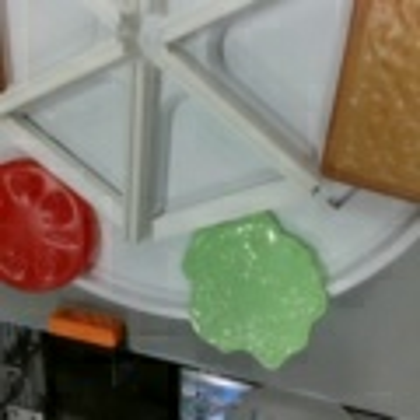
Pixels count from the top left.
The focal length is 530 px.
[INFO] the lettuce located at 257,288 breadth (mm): 69
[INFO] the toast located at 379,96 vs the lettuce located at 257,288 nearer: toast
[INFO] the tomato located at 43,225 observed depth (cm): 26.9
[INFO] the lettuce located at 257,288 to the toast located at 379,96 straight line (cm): 10.2
